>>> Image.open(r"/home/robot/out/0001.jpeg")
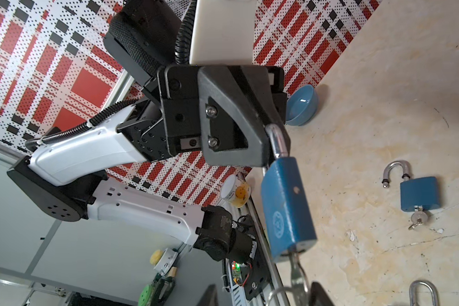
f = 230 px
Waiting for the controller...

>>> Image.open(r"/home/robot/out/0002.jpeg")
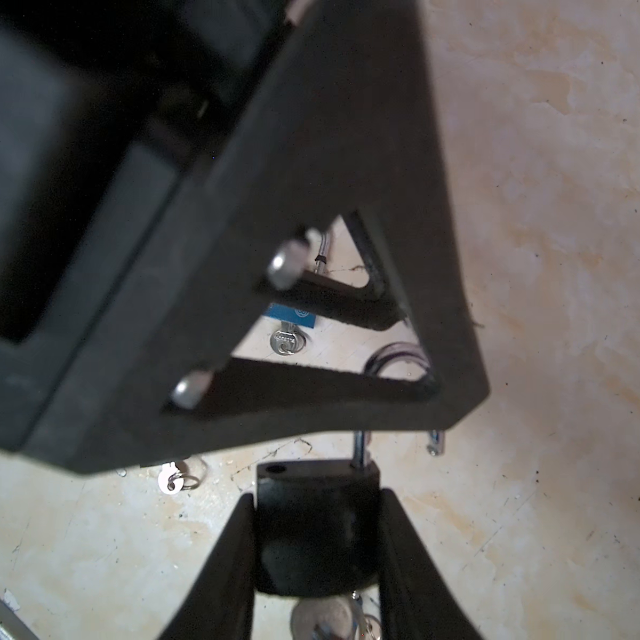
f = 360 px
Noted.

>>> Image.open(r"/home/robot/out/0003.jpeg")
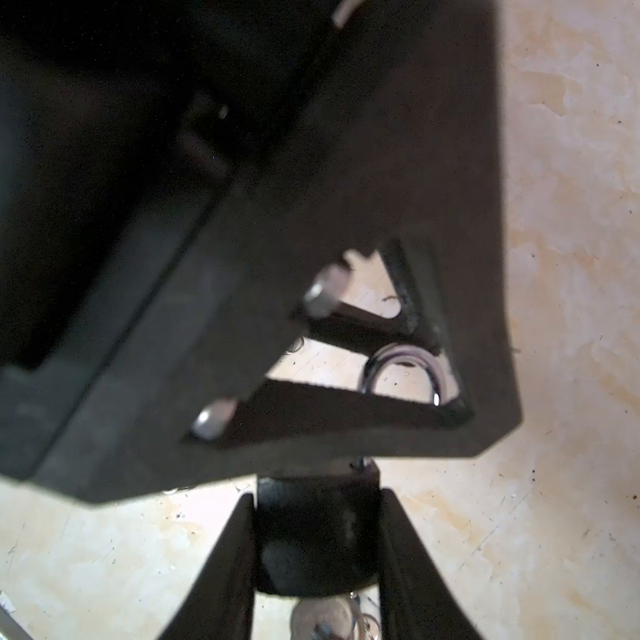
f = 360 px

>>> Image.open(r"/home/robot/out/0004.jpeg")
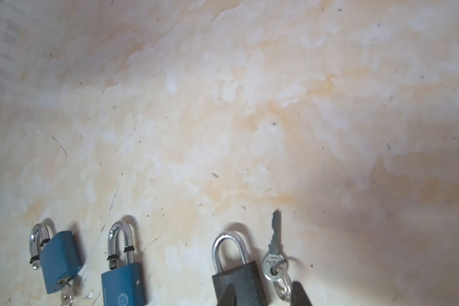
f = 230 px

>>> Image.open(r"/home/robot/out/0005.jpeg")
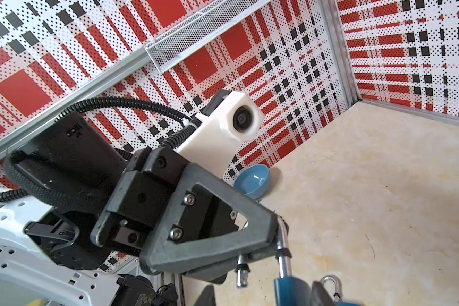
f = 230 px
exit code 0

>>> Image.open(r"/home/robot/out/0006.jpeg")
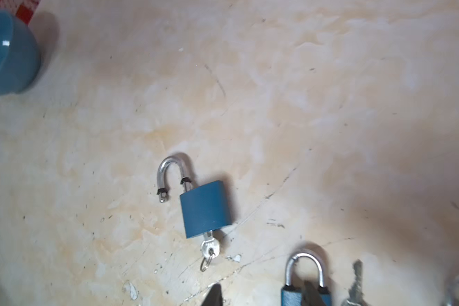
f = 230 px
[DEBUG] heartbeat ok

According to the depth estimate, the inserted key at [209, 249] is 21.0 centimeters from the camera.
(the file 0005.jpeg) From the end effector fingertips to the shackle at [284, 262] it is 1.9 centimeters.
